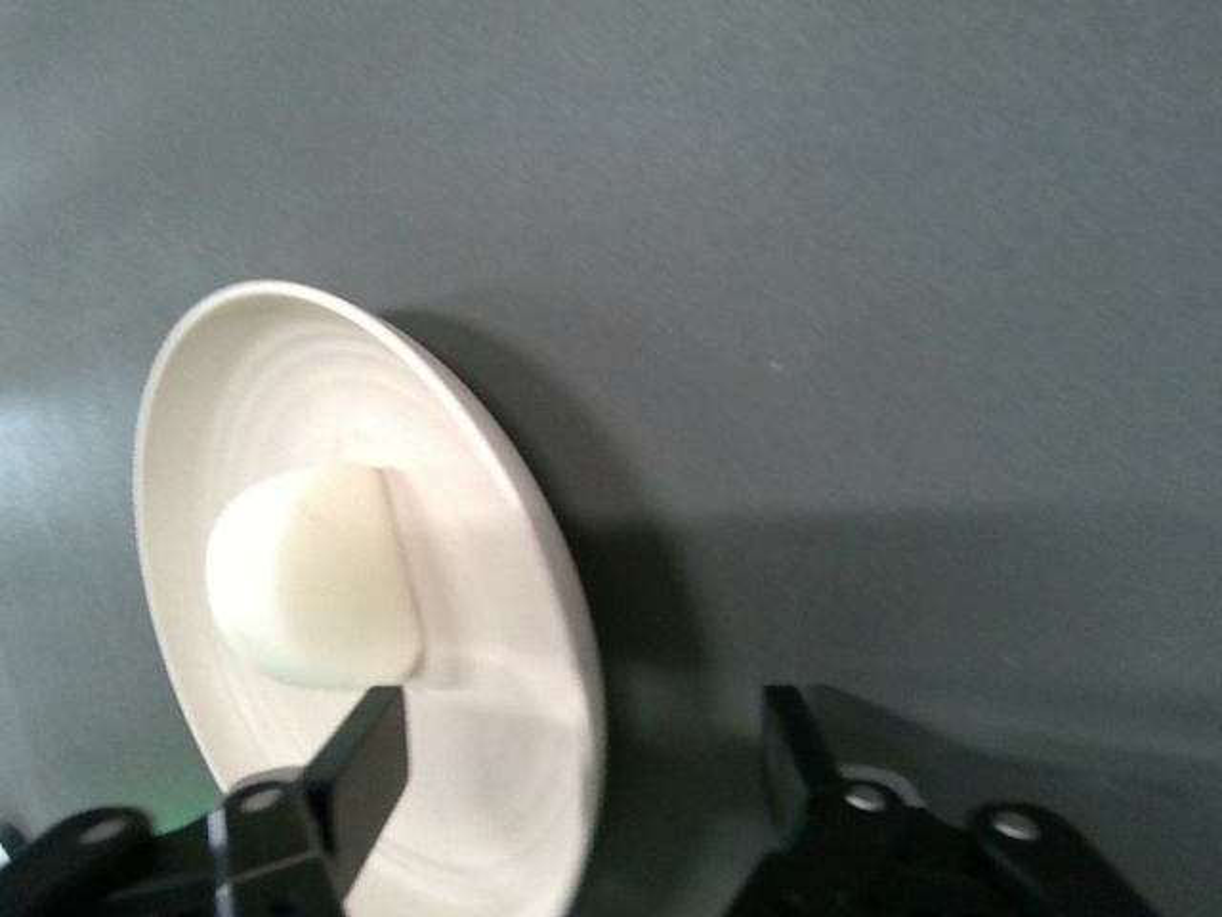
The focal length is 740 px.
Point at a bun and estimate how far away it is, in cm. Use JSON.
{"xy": [306, 574], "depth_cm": 18.7}
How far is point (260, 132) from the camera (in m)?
0.219
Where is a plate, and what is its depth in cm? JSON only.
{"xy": [478, 574], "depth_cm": 19.3}
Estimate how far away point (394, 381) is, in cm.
18.9
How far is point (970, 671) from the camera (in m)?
0.136
